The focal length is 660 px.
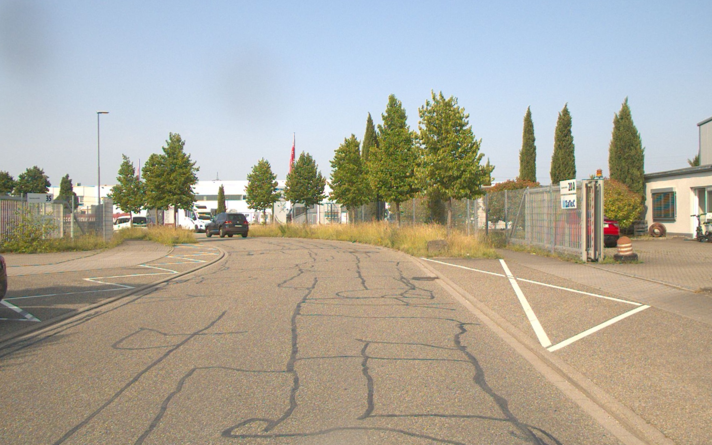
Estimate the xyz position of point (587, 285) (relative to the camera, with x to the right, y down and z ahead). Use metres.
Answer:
(4.43, 1.14, 12.53)

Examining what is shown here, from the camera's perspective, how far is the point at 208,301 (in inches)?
461

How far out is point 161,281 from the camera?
15222mm

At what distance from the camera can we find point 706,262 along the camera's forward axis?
16885 mm

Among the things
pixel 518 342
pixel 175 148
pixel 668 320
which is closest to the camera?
pixel 518 342

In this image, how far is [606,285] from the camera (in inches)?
493

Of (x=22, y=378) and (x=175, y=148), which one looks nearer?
(x=22, y=378)

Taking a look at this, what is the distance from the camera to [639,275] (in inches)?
546

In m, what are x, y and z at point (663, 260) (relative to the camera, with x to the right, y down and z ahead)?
(8.20, 0.97, 17.41)

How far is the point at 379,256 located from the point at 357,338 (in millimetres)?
14580

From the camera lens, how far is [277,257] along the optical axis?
22.4 m

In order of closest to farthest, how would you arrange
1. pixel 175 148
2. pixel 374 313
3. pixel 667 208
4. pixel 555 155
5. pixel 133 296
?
pixel 374 313 → pixel 133 296 → pixel 667 208 → pixel 175 148 → pixel 555 155

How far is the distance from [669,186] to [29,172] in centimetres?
4928

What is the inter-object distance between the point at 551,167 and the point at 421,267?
83.6 feet

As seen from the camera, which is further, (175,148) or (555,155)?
(555,155)

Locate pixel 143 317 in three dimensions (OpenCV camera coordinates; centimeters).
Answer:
(-328, 139, 1017)

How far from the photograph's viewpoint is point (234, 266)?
64.2 ft

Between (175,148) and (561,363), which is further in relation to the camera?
(175,148)

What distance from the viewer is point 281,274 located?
639 inches

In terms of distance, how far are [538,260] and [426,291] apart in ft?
22.2

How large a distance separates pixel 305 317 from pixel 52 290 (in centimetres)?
650

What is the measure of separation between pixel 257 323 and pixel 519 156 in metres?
36.9

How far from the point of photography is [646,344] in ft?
23.7
